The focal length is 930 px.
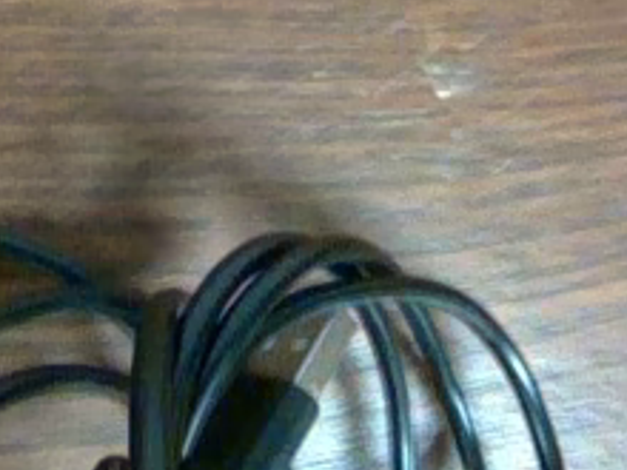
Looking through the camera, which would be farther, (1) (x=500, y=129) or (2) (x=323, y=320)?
(1) (x=500, y=129)

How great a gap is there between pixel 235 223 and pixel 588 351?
0.234 ft

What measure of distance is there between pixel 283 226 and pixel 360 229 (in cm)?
1.3

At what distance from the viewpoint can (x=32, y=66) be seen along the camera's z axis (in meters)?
0.12

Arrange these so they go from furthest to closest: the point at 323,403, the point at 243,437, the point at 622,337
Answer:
the point at 622,337
the point at 323,403
the point at 243,437

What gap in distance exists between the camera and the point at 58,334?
0.416 ft

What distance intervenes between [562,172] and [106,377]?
8.5 centimetres

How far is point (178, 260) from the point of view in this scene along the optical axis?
0.439 ft

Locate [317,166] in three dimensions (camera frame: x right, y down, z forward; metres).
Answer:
(0.000, -0.011, 0.142)

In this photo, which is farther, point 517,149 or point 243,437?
point 517,149

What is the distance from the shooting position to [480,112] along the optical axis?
15.5 centimetres

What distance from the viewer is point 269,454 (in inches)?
4.99

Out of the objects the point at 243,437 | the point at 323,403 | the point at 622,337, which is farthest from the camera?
the point at 622,337

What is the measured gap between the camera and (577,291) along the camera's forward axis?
16.8cm

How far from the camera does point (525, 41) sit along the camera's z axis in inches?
6.21

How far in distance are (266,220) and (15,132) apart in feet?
0.13

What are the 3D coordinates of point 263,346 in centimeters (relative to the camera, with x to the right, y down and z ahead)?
(-0.7, 1.5, 13.0)

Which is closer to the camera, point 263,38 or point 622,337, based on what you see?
point 263,38

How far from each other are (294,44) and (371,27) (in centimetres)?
1.4

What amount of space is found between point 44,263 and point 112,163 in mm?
17

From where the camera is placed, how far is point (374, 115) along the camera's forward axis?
0.15 metres

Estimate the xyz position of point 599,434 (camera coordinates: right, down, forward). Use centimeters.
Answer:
(5.0, 3.5, 17.4)

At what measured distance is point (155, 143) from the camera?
0.13 m
